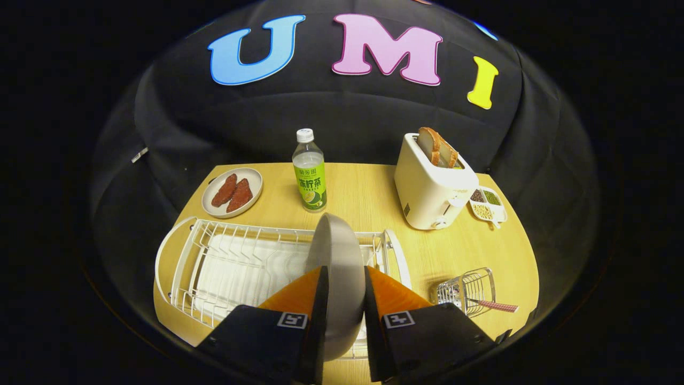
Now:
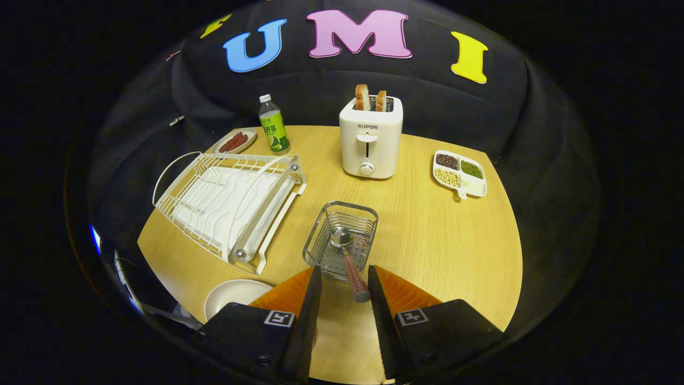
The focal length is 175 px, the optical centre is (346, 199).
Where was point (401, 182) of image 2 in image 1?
[455, 225]
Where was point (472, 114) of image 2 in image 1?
[476, 139]
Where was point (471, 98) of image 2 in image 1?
[477, 124]
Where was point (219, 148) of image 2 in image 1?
[211, 199]
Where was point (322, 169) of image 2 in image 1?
[388, 226]
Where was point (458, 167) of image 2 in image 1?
[484, 198]
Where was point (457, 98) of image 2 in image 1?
[468, 127]
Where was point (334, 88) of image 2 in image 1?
[357, 116]
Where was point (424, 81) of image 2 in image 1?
[445, 112]
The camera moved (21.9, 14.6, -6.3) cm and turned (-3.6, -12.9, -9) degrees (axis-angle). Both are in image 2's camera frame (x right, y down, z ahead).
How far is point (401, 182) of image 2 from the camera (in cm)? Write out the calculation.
In image 1: (455, 225)
Lens distortion: too large to triangulate
Estimated depth ≈ 36.3 cm
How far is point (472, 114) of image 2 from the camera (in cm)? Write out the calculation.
In image 1: (476, 139)
Lens distortion: too large to triangulate
Estimated depth ≈ 45.1 cm
